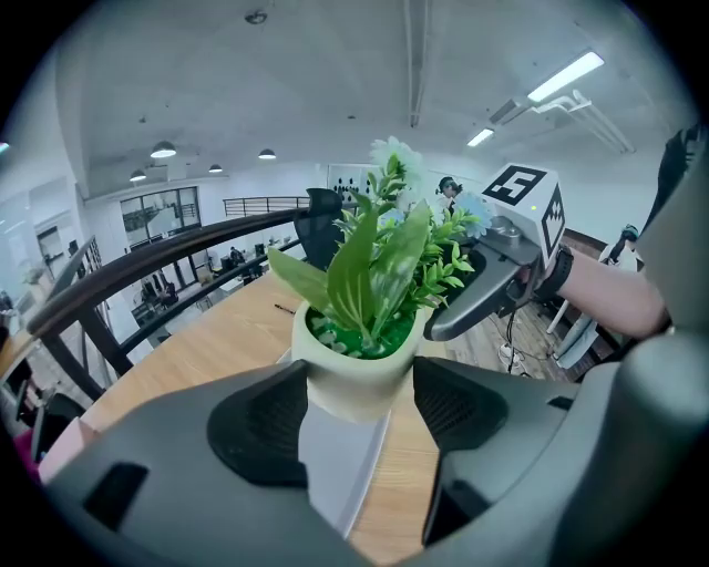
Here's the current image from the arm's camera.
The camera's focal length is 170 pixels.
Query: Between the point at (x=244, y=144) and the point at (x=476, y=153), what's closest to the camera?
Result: point at (x=476, y=153)
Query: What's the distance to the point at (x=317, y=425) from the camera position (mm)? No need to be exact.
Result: 258
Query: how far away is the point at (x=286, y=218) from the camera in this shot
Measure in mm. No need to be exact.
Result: 929
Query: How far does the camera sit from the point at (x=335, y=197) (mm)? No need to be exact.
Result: 1119
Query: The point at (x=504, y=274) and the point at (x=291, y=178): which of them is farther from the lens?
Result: point at (x=291, y=178)
